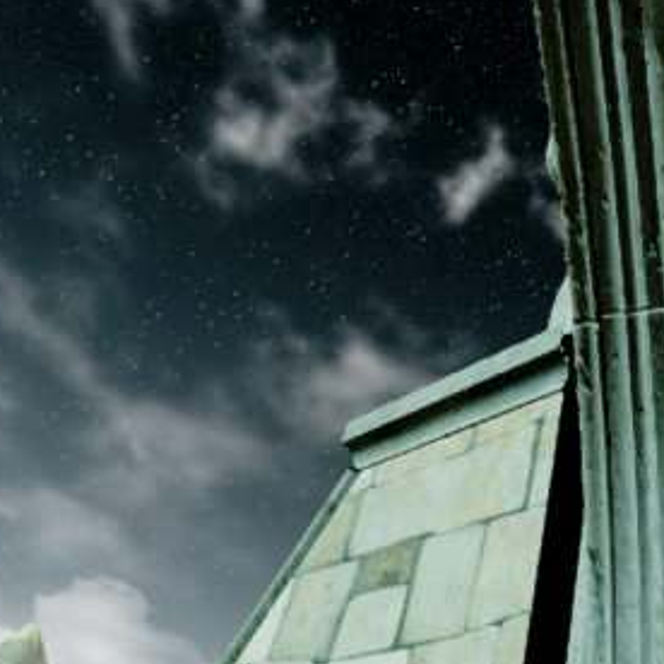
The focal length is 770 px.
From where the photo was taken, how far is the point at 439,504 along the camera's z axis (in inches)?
118

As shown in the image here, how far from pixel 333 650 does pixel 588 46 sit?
2318 mm

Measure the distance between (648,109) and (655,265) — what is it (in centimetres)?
27

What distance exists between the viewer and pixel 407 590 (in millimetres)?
2785

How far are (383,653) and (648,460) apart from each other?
5.20 ft

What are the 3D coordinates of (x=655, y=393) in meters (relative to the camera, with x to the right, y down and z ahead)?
(0.62, 0.12, 1.38)

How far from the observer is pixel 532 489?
8.61 ft

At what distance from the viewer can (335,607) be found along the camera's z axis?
10.1 feet

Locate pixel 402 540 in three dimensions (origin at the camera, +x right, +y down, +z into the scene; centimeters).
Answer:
(30, 85, 303)

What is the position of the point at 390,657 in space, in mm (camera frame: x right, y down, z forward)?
(214, 1165, 2600)

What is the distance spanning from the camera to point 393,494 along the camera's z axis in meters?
3.32

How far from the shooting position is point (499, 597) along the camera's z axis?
239 cm

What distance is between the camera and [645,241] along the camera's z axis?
54.3 inches

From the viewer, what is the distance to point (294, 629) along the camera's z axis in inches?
126

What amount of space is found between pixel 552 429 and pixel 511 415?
0.93 ft

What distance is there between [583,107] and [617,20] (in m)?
0.19

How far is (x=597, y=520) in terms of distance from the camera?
5.08ft
